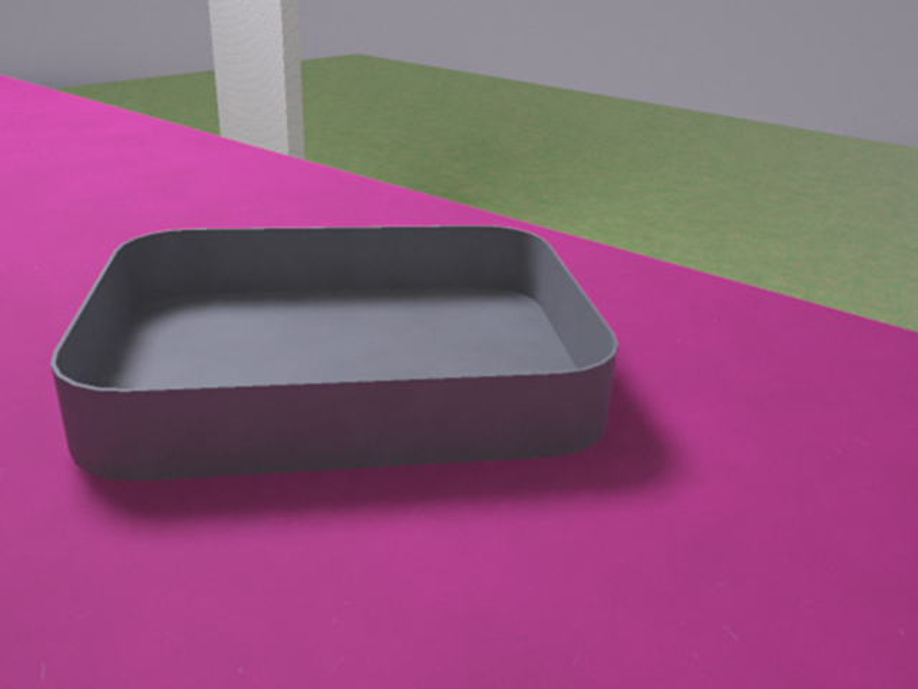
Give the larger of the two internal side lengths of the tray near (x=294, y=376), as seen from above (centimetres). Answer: 23.5 centimetres.
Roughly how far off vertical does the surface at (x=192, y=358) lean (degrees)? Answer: 90 degrees.
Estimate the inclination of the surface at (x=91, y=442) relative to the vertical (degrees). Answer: 1 degree.
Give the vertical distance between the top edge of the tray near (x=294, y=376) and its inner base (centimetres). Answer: 4.0 centimetres.
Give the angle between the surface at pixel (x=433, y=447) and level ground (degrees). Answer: 90 degrees.
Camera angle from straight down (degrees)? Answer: 63 degrees.
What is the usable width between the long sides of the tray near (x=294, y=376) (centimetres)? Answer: 18.2 centimetres.
